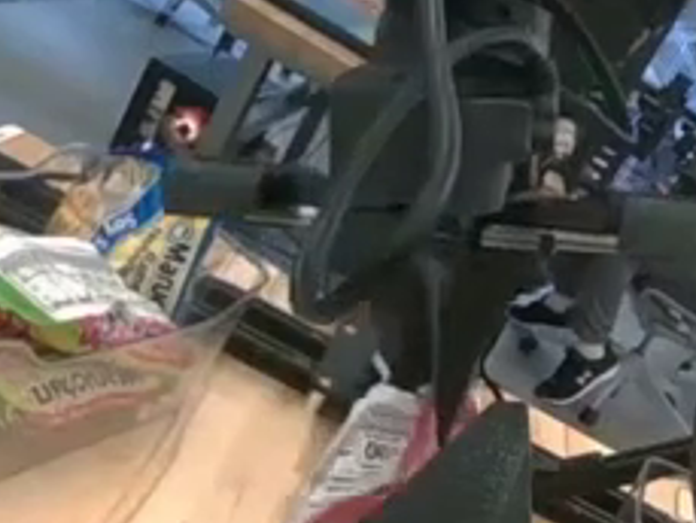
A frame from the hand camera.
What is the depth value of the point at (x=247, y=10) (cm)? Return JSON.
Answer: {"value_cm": 197.3}
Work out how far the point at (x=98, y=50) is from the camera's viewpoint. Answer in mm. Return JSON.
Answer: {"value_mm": 3884}
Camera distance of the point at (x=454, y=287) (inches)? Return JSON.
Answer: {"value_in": 12.6}
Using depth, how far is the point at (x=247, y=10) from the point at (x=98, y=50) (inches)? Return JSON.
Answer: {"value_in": 81.1}
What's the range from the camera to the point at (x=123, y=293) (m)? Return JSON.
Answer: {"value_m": 0.598}
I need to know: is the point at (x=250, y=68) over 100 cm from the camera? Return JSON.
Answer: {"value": true}
